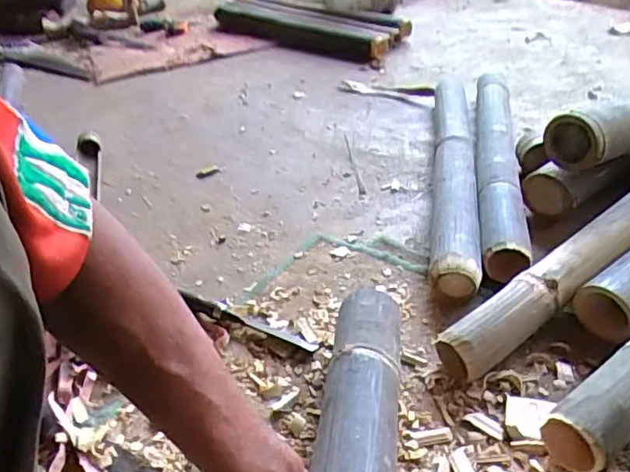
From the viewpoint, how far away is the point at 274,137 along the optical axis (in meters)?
1.135

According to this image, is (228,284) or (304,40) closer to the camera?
(228,284)

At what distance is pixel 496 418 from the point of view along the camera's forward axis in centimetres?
58.6

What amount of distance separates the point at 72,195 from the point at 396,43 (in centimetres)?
134.2

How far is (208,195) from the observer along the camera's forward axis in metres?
1.001

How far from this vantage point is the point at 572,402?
526 mm

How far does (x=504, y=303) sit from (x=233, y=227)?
0.443m

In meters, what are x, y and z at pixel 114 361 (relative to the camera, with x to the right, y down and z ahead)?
(-0.127, 0.079, 0.371)

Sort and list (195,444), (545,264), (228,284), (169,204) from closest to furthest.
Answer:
(195,444) → (545,264) → (228,284) → (169,204)

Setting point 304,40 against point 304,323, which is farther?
point 304,40

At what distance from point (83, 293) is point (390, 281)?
47.6 centimetres

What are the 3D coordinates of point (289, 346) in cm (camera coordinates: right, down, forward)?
(-3.0, 12.9, 68.7)

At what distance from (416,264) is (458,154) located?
0.241 meters

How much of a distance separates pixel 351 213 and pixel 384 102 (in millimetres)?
413

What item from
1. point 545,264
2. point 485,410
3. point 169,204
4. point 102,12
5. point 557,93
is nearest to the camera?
point 485,410

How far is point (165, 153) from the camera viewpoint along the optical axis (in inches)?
44.51

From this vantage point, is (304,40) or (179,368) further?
(304,40)

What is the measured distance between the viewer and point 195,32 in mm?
1681

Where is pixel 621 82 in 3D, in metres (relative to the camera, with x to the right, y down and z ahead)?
(0.662, -0.332, 1.265)

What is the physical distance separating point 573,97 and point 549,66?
0.475ft

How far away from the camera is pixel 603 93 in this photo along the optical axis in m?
1.238

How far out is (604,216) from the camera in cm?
72.8

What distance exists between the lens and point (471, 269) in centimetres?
70.5
